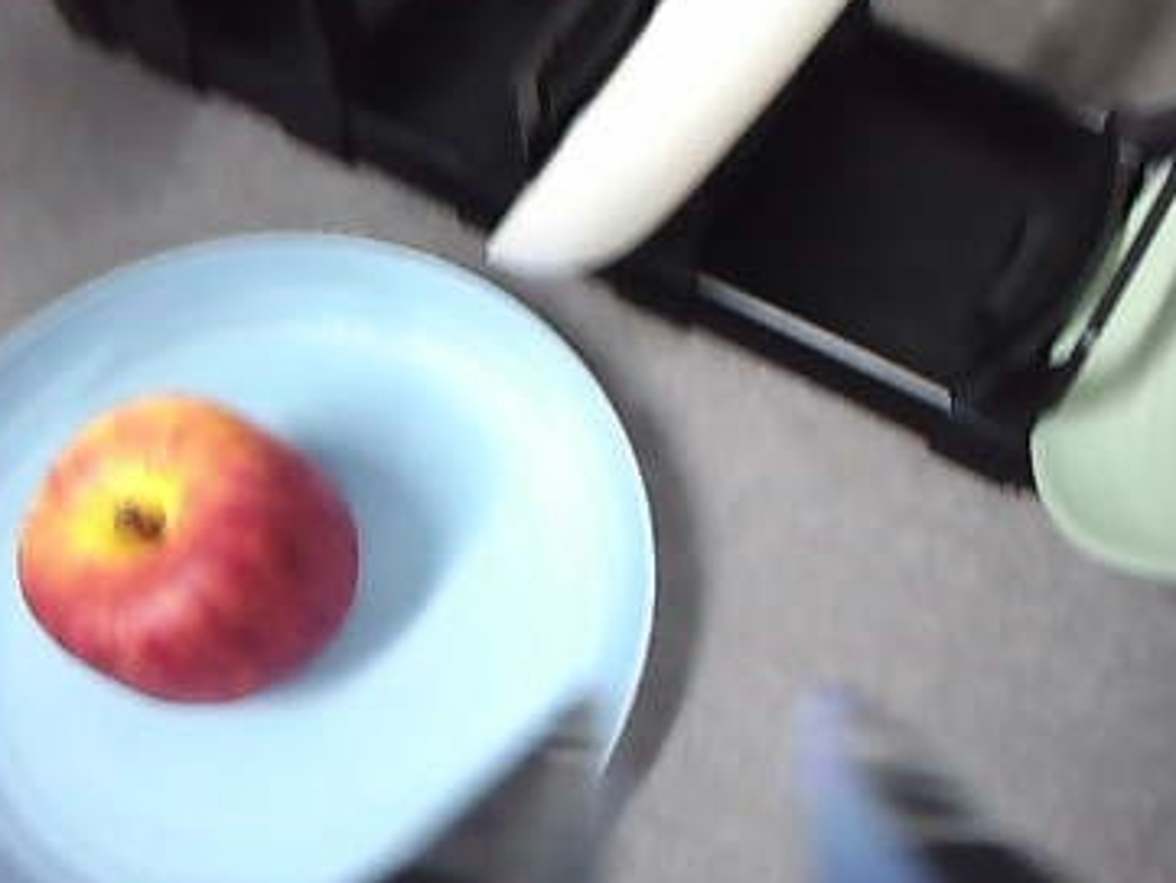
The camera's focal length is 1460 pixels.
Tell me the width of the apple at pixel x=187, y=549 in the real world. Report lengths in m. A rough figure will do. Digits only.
0.07
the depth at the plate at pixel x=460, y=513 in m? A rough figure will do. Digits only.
0.39
